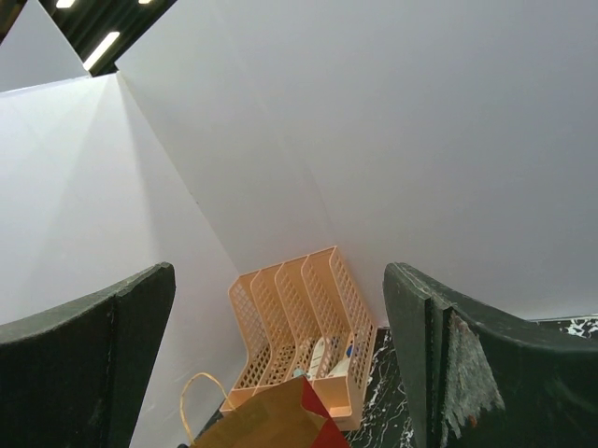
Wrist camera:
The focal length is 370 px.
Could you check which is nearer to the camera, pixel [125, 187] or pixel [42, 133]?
pixel [42, 133]
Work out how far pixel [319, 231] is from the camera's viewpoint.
approx. 39.2 inches
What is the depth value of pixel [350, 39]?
approx. 28.5 inches
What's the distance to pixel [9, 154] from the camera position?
approx. 31.6 inches
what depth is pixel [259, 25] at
approx. 31.5 inches
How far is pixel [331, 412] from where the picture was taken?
approx. 32.0 inches
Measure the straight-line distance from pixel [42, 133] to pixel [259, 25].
approx. 22.4 inches
